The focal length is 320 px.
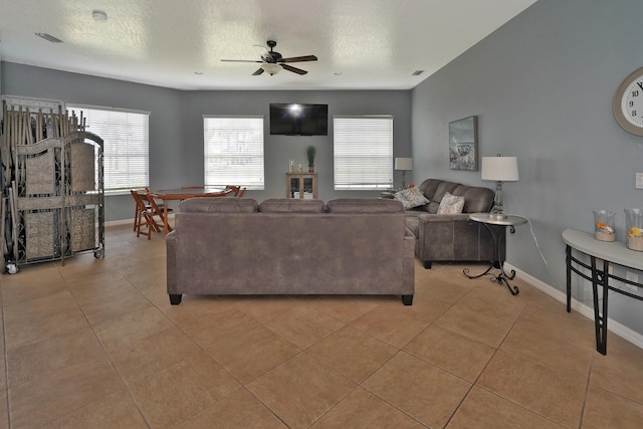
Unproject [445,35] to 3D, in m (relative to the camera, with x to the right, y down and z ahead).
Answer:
(1.55, -2.23, 4.04)

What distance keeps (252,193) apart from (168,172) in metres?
1.83

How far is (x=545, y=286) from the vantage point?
10.2 ft

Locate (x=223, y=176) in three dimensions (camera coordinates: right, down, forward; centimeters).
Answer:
(-218, -85, 722)

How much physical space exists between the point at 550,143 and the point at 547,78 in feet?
1.98

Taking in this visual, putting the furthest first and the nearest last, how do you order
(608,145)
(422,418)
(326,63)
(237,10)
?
(326,63) > (237,10) > (608,145) > (422,418)

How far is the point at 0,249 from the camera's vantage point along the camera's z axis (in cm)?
356

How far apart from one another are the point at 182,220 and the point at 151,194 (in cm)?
288

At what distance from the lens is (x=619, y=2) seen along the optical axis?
2301mm

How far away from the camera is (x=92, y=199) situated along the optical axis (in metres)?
4.12

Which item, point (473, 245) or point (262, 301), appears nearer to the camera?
point (262, 301)

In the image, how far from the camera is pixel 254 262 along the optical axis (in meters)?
2.73

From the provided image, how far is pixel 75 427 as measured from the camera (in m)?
1.48

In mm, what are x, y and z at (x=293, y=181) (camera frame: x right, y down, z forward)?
(-583, -700, 6832)

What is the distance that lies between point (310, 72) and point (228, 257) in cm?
415

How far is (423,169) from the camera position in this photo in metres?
6.39

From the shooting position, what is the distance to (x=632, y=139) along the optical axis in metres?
2.24

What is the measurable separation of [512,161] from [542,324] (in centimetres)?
146

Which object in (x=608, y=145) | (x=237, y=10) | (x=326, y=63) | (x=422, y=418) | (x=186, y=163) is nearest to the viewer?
(x=422, y=418)

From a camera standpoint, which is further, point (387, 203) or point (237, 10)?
point (237, 10)

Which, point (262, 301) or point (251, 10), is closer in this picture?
point (262, 301)

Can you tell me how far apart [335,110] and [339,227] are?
493cm

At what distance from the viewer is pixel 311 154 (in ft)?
22.8
